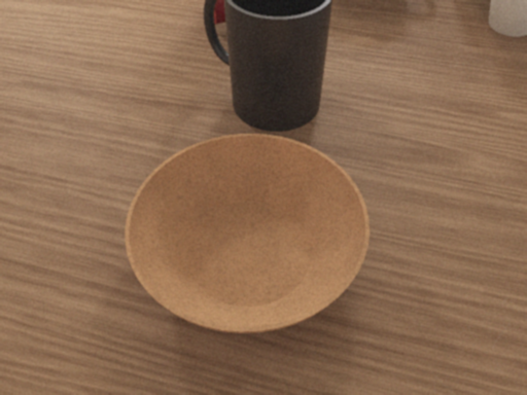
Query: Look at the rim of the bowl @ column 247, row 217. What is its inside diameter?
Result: about 15.8 cm
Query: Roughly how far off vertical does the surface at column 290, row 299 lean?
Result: about 51 degrees
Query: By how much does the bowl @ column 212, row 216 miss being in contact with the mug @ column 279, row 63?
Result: about 4.9 cm
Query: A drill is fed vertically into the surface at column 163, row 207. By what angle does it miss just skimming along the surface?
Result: about 41 degrees
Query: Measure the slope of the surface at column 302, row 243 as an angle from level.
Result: about 0 degrees
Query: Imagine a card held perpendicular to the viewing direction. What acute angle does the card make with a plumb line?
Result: about 51 degrees
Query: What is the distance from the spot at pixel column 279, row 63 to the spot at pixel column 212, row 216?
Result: about 13.2 cm
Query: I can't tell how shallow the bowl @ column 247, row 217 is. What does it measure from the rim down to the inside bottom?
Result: about 4.0 cm
